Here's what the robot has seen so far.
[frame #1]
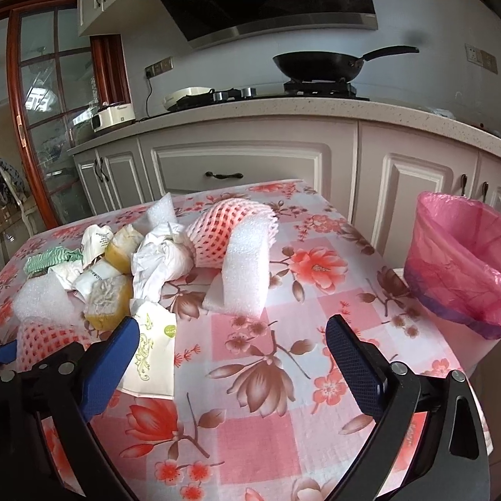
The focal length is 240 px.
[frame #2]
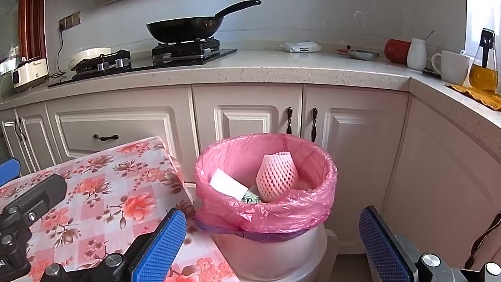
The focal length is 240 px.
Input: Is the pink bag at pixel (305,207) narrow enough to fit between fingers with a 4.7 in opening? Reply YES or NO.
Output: NO.
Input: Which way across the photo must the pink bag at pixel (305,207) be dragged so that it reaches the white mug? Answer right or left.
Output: right
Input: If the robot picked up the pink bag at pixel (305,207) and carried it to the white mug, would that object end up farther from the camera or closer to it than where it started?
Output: farther
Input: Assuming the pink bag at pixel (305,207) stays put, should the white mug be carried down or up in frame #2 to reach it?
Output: down
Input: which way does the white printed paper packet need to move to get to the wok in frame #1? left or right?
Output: right
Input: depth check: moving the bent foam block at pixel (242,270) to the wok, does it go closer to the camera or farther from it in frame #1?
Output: farther
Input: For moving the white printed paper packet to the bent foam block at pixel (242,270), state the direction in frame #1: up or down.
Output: up
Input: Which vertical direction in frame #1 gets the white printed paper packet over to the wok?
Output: up
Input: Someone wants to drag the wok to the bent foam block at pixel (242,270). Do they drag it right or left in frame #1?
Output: left
